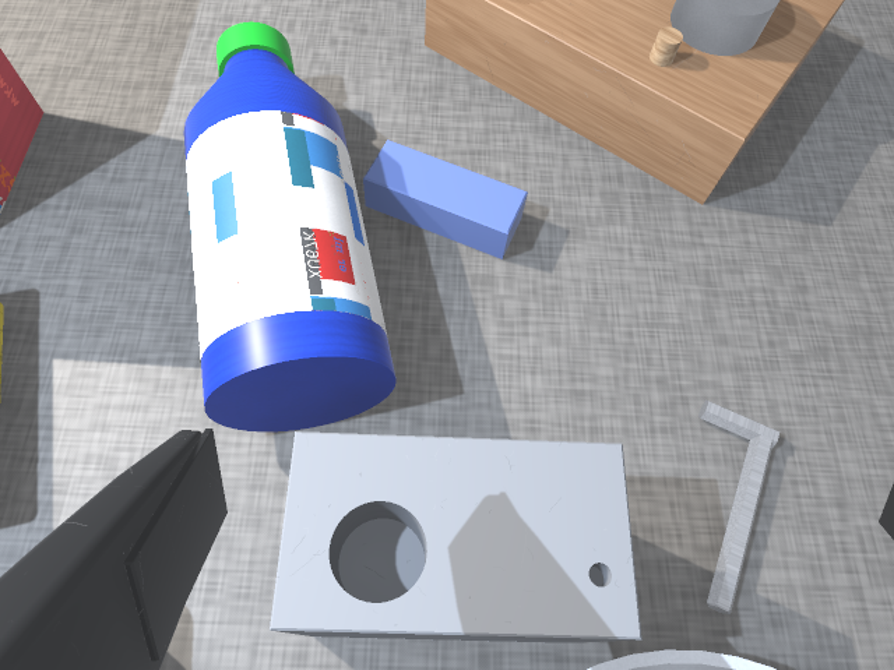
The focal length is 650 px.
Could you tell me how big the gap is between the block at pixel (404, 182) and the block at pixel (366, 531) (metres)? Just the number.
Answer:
0.098
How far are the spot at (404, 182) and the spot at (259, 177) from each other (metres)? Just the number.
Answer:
0.069
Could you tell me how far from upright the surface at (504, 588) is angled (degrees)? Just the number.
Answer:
90
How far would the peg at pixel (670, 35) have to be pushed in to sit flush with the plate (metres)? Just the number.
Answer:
0.011
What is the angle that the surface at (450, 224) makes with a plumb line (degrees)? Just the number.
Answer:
0
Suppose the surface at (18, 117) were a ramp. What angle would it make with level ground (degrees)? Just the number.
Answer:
90
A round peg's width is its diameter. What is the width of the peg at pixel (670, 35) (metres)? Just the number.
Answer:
0.010
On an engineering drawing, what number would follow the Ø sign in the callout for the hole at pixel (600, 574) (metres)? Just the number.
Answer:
0.005
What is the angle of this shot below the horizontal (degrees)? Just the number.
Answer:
64
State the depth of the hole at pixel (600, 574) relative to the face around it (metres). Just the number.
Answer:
0.007
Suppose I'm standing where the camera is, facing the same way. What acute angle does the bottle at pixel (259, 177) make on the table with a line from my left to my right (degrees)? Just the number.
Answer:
77
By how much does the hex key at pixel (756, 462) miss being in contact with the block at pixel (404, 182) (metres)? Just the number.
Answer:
0.096
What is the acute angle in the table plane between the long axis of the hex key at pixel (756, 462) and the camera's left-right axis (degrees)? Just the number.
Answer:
65
